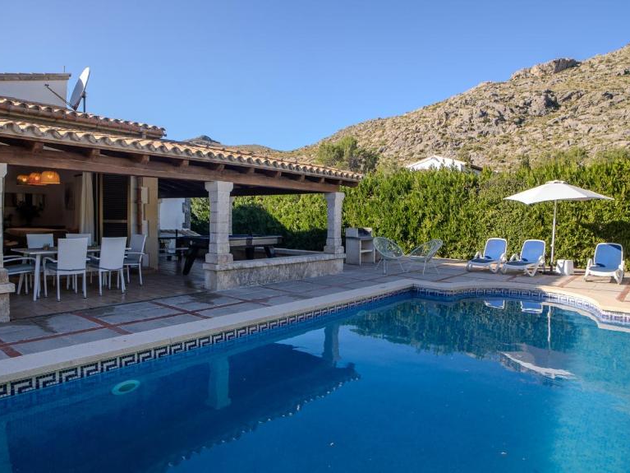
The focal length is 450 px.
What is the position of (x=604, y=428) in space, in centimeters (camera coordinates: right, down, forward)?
(260, 172, 410)

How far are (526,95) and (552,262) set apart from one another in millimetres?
47429

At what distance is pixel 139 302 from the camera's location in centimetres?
738

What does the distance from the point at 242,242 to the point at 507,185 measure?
7.99 meters

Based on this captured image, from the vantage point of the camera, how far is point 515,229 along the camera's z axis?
42.9 ft

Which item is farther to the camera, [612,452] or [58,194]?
[58,194]

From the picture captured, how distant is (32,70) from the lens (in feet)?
42.3

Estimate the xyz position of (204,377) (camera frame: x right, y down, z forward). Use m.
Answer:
(-1.28, 1.63, 5.17)

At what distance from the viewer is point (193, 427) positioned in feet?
13.4

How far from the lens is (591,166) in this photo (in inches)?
479

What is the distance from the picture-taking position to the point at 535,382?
16.9ft

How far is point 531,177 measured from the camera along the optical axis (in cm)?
1310

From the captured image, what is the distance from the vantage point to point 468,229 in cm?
1398

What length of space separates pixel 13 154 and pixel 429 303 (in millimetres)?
7545

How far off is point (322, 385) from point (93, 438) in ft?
7.89

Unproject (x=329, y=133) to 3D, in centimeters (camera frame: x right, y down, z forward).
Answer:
(209, -1463, 6418)

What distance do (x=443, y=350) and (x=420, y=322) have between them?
4.87 feet

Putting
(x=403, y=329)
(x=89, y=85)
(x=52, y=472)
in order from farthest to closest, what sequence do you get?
(x=89, y=85) > (x=403, y=329) > (x=52, y=472)

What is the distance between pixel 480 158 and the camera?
44.8m

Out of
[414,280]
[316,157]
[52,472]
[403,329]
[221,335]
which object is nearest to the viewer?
[52,472]

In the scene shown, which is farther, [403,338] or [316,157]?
[316,157]

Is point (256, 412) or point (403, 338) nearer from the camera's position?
point (256, 412)

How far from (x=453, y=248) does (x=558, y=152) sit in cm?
2937
